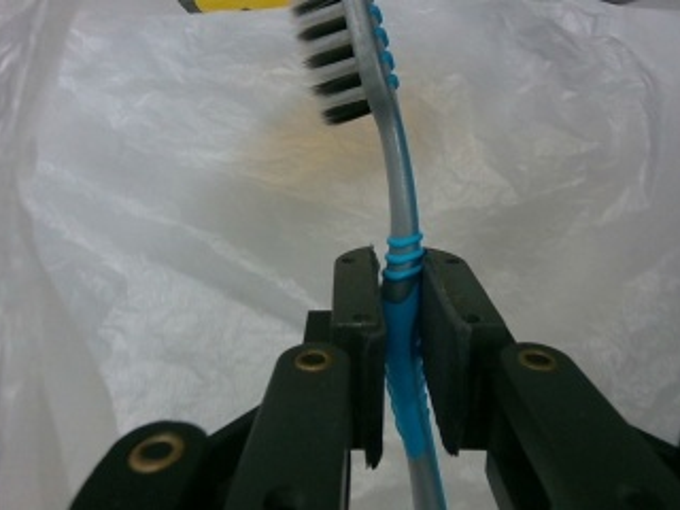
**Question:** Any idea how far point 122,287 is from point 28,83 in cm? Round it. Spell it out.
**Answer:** sixteen centimetres

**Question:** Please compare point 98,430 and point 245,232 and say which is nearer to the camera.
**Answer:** point 98,430

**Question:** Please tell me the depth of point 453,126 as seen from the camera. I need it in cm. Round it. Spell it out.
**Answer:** twenty-four centimetres

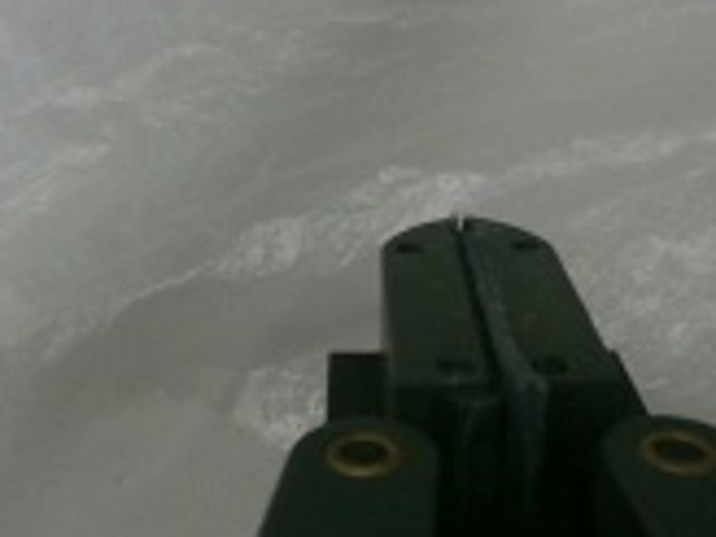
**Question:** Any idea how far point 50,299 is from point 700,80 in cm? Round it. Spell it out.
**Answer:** nine centimetres

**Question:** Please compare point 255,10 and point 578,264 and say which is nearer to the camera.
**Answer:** point 578,264

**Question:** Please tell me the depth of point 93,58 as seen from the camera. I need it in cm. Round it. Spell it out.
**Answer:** fourteen centimetres

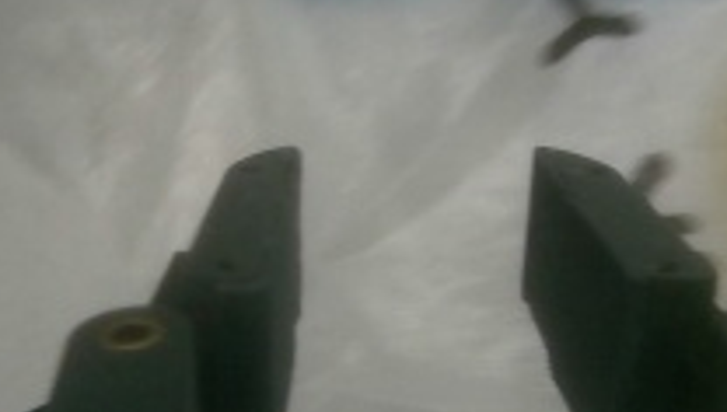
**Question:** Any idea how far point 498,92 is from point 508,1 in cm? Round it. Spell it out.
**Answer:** three centimetres

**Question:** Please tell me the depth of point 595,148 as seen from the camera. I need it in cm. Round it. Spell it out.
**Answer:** nineteen centimetres

